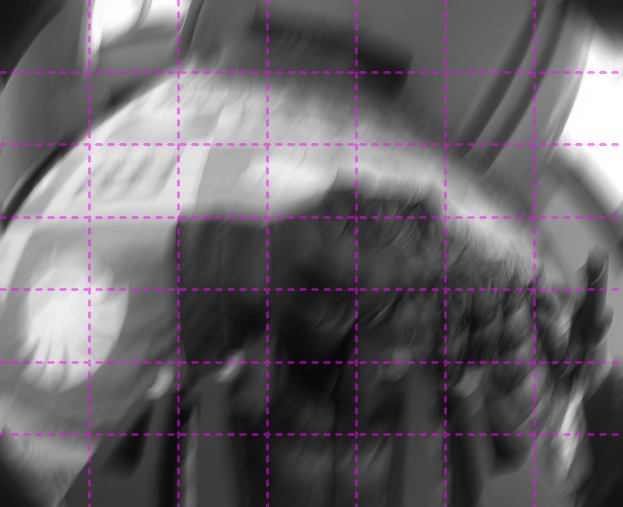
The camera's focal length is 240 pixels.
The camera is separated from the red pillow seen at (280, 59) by 87.2 centimetres.
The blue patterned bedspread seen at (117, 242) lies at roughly 17.6 centimetres from the camera.
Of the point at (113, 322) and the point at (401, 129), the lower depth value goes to the point at (113, 322).
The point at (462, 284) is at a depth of 17.4 centimetres.
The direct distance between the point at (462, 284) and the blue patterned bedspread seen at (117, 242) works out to 32.2 centimetres.
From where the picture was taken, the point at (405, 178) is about 46.5 centimetres away.
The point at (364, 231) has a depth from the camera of 24.6 centimetres.
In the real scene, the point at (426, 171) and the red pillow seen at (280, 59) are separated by 96.0 centimetres, point to point.
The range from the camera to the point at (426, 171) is 53.3 centimetres.
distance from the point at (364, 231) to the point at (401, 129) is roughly 77.5 centimetres
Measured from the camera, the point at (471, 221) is 45.3 centimetres away.
